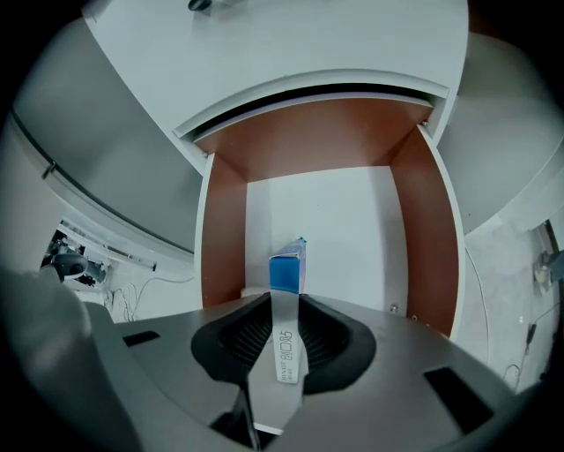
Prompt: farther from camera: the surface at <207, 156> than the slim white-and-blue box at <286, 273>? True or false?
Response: true

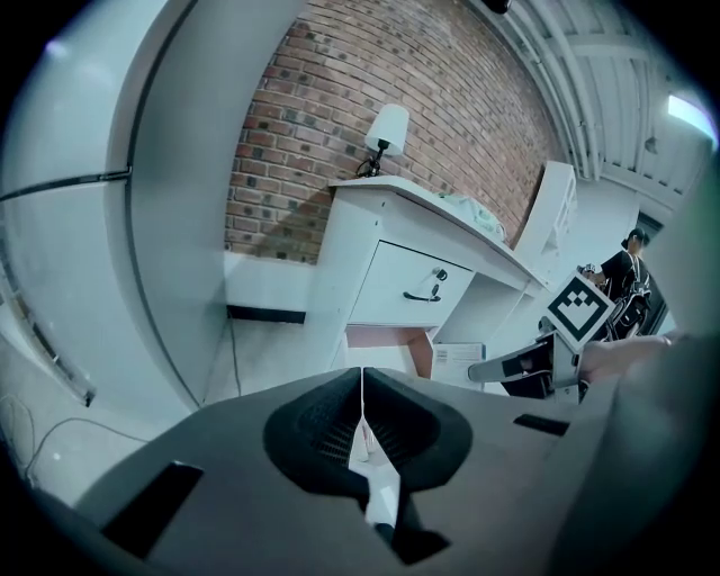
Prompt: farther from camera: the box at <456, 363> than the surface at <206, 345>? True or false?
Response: false

